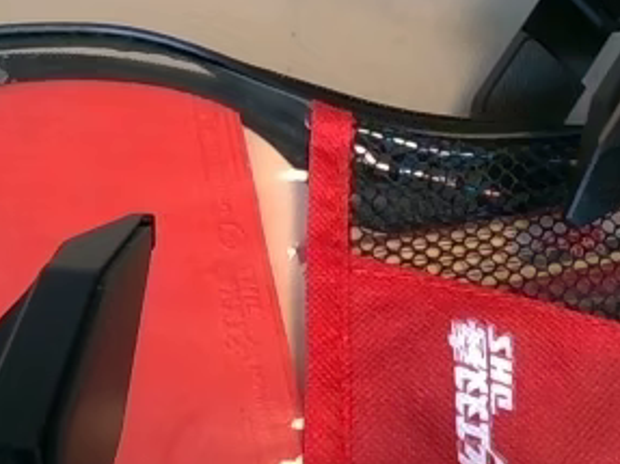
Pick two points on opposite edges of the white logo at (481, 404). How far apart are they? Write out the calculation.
Real size ~ 1.3 cm
Edge pixels: (456, 404), (513, 404)
Apparent size = 513 - 456 = 57 px
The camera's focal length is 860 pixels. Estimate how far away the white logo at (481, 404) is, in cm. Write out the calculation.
Distance from the camera = focal length * real size / apparent size = 860 * 1.3 / 57 = 19.6 cm
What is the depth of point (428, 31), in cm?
29.5
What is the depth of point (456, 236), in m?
0.223
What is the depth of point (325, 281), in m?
0.211
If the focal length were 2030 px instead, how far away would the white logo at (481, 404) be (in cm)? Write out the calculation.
Distance from the camera = focal length * real size / apparent size = 2030 * 1.3 / 57 = 46.3 cm
